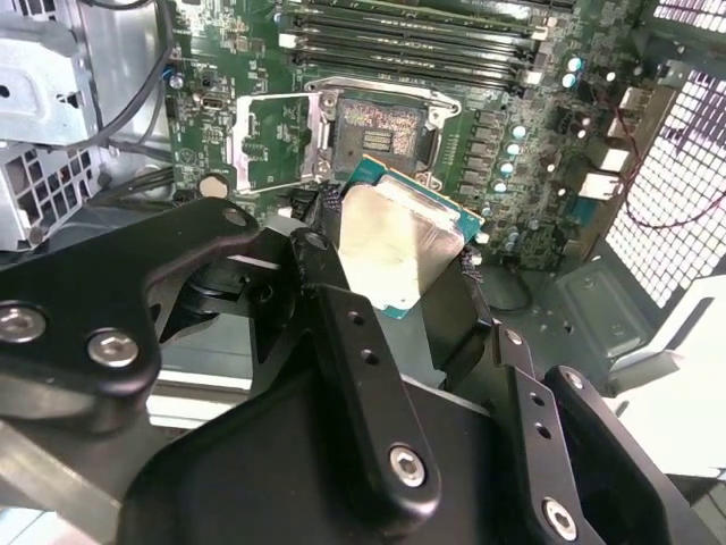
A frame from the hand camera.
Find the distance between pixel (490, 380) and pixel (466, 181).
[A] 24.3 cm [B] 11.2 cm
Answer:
A
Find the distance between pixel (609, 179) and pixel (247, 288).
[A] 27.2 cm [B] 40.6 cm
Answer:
A
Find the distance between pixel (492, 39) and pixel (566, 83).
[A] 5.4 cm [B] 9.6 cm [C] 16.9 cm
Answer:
A
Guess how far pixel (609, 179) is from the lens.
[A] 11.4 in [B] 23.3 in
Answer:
A
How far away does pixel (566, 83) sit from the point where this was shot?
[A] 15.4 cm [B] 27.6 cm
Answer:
B
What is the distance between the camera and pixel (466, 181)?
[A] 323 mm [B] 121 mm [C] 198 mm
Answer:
A
